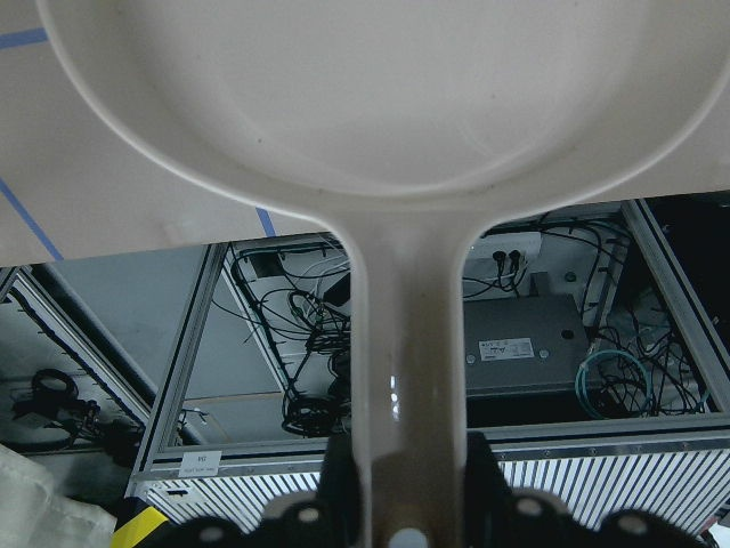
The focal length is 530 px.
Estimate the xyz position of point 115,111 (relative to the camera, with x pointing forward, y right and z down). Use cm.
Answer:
(16.5, -7.8, -5.1)

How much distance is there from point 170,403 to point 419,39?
1069 millimetres

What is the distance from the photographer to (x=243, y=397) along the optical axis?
2.107m

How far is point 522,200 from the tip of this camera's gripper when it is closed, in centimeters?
9.4

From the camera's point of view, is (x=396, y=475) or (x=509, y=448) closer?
(x=396, y=475)

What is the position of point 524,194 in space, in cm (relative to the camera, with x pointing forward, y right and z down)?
(18.5, 5.5, -2.8)

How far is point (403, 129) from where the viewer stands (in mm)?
213

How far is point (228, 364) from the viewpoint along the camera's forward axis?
1.917 m

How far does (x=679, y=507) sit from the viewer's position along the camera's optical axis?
105.7 centimetres

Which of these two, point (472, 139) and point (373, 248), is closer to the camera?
point (373, 248)

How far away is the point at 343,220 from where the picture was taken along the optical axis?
0.159m

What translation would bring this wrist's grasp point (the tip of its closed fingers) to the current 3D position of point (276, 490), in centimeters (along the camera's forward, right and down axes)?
(86.8, -18.7, 35.9)

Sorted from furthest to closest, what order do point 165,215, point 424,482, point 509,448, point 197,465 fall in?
1. point 197,465
2. point 509,448
3. point 165,215
4. point 424,482

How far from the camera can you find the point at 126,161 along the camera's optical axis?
476 millimetres

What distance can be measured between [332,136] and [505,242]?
1.243 m

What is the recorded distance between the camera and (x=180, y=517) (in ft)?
3.729

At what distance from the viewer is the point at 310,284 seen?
5.131 feet

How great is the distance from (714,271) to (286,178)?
1.271 meters

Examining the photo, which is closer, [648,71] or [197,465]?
[648,71]

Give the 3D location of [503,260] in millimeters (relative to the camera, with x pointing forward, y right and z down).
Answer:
(1438, 372, -40)

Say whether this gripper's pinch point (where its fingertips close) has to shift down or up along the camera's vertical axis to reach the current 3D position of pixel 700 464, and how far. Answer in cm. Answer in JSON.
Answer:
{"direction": "down", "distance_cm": 26.8}

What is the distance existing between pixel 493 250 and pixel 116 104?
131.7 centimetres

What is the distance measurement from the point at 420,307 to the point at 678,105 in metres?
0.114

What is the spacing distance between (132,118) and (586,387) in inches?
50.30

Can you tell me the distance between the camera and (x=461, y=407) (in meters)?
0.147

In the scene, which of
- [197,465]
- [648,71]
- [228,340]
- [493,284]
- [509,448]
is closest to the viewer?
[648,71]

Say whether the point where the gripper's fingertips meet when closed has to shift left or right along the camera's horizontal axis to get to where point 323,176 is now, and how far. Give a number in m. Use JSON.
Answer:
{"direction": "left", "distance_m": 0.030}
